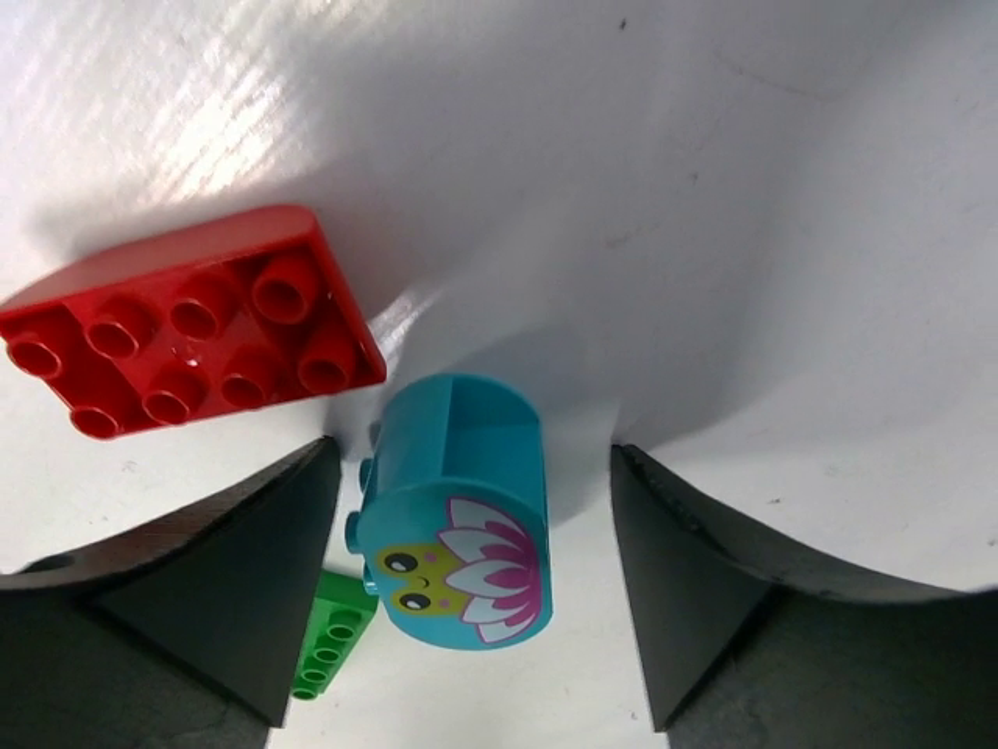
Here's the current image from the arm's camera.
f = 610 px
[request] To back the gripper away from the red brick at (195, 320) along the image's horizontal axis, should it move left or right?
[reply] Right
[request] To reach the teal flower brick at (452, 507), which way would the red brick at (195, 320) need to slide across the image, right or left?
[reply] Right
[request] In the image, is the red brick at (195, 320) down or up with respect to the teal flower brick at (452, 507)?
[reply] Up
